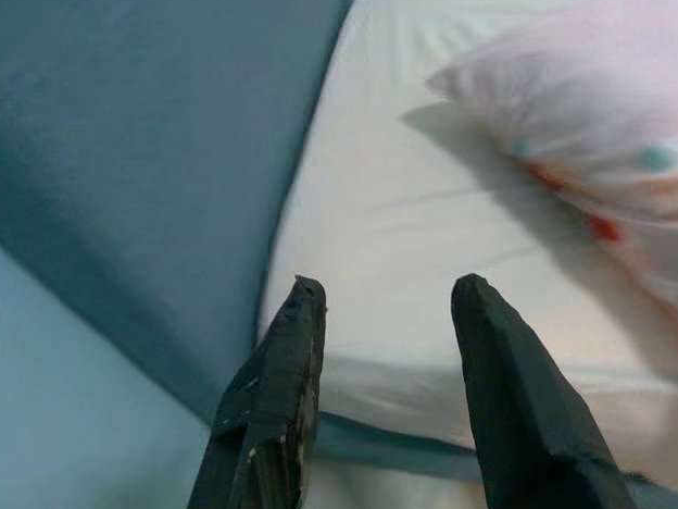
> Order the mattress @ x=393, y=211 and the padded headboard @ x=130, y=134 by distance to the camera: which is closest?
padded headboard
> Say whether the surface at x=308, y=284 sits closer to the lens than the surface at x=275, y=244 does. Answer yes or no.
Yes
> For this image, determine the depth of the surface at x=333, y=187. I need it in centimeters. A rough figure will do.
58
